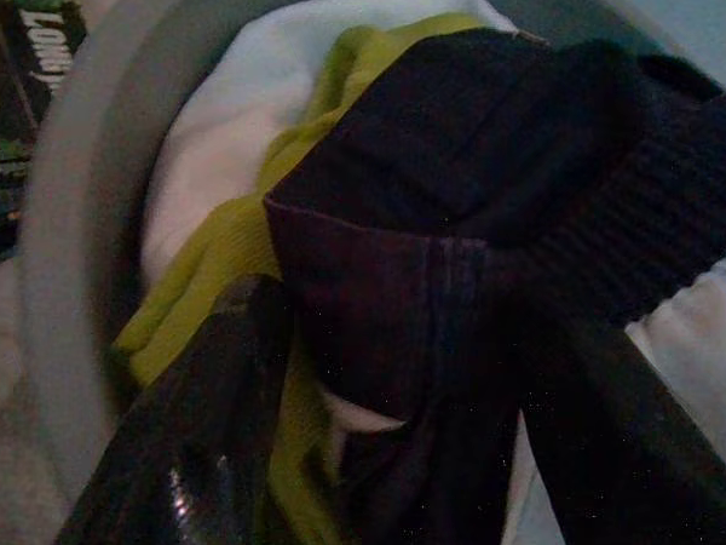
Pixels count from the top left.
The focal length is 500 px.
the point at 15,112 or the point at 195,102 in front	The point at 195,102.
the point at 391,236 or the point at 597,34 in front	The point at 391,236.
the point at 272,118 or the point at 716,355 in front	The point at 716,355.
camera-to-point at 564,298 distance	9 centimetres.
